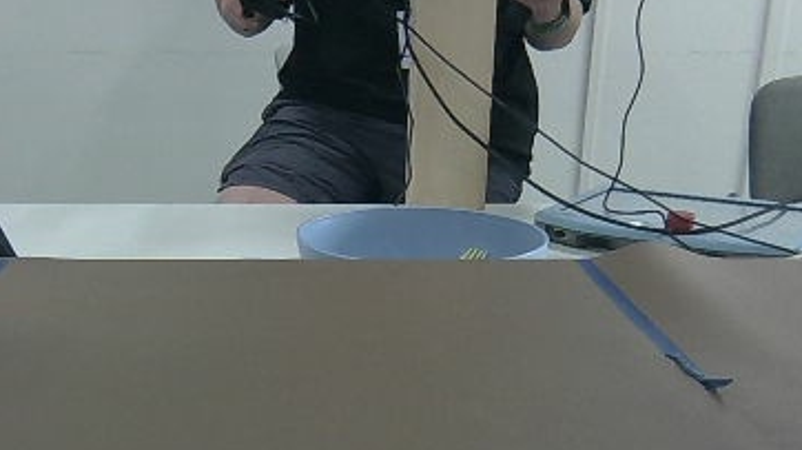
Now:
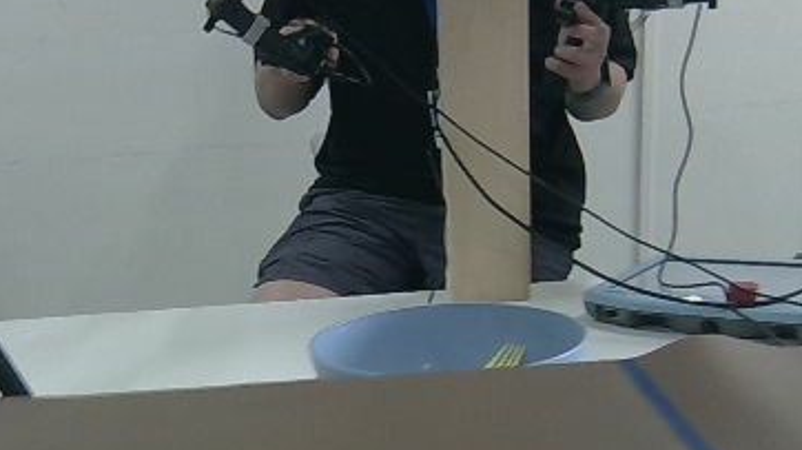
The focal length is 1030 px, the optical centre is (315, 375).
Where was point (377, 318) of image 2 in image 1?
[356, 214]
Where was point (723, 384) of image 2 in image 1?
[668, 279]
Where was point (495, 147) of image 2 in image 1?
[461, 68]
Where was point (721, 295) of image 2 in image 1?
[660, 222]
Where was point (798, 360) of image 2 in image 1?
[731, 266]
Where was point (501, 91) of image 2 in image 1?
[472, 15]
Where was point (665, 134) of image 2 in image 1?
[611, 75]
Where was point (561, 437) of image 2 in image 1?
[532, 311]
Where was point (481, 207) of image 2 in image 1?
[444, 123]
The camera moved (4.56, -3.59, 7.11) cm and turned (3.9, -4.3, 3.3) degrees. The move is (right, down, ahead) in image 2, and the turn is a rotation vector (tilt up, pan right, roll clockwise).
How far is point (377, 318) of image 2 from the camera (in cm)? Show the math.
Same point in image 1: (356, 214)
Lens distortion: small
With the camera's turn undone = (356, 214) rotated by (-3.9, 4.3, -3.3) degrees = (426, 280)
Disparity in x = 426 - 377 = 49 px
Pixels from centre = 426 - 315 = 111 px
Depth = (focal length * move right - pixels from centre * move ahead) / disparity = (1030 * 4.56 - 111 * 7.11) / 49 = (4696.8 - 789.21) / 49 = 3907.59 / 49 = 79.7 cm
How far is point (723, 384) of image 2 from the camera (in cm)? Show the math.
Same point in image 1: (668, 279)
Lens distortion: small
With the camera's turn undone = (668, 279) rotated by (-3.9, 4.3, -3.3) degrees = (751, 325)
Disparity in y = 325 - 384 = -59 px
Pixels from centre = 325 - 375 = -50 px
Depth = (focal length * move down - pixels from centre * move ahead) / disparity = (1030 * (-3.59) - (-50) * 7.11) / (-59) = (-3697.7 - (-355.5)) / (-59) = -3342.2 / (-59) = 56.6 cm
